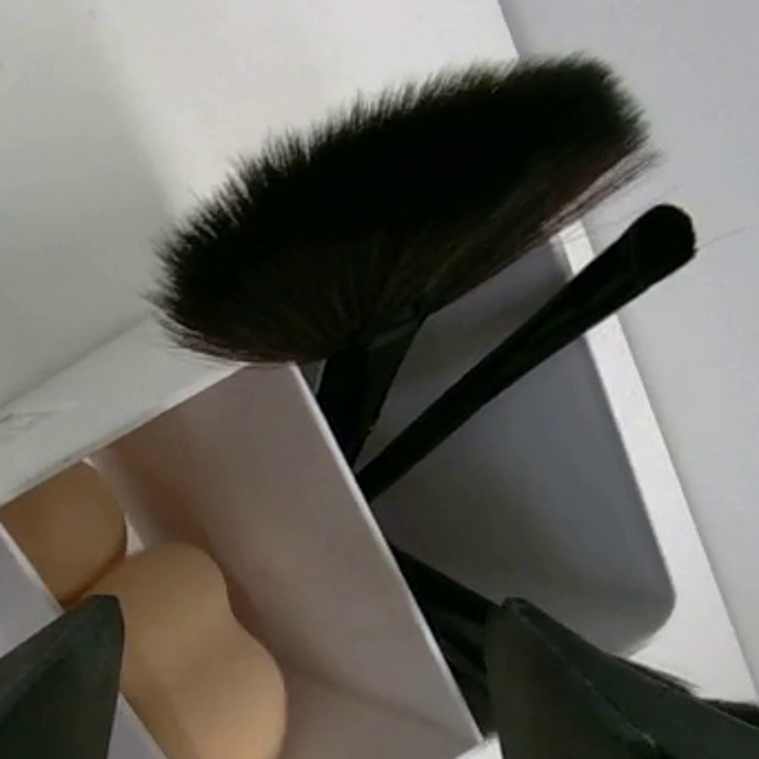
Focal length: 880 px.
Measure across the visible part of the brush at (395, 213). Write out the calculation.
True size ≈ 5.9 cm
Edge pixels: (247, 362), (548, 60)
Size in pixels = √((548 - 247)² + (362 - 60)²) = 426 px
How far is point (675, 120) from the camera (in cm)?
32.4
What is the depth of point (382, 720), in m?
0.195
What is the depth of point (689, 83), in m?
0.313
